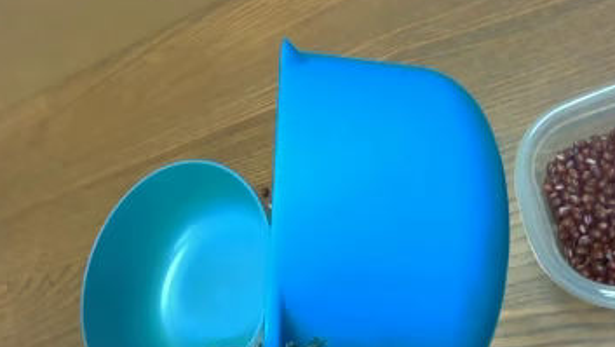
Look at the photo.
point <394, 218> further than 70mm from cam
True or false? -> True.
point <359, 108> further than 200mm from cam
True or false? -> False.
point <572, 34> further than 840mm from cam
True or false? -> False.
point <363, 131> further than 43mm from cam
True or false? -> True.
